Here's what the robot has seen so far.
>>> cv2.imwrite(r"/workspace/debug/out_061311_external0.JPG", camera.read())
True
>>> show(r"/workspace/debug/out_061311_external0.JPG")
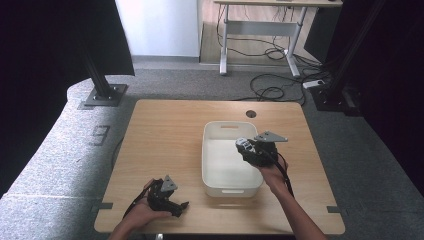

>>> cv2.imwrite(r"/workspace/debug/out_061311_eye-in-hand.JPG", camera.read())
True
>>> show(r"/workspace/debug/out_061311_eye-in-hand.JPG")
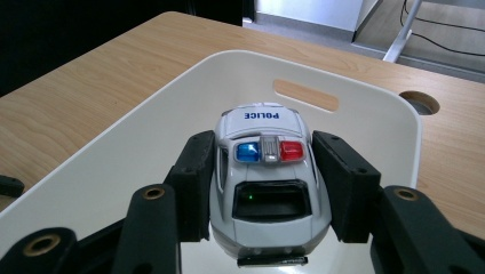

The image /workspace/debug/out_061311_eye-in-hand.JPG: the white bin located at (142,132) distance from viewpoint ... 21.9 centimetres
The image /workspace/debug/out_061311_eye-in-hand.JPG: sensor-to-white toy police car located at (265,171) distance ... 8.5 centimetres
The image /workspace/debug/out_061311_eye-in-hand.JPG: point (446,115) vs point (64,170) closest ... point (64,170)
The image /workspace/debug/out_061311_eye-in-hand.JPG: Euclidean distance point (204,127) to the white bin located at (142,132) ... 8.1 centimetres
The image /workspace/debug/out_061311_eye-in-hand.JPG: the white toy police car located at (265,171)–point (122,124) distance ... 15.8 centimetres
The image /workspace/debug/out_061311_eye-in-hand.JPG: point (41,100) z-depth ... 37.9 centimetres
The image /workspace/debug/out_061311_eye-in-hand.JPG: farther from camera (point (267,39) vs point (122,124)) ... point (267,39)
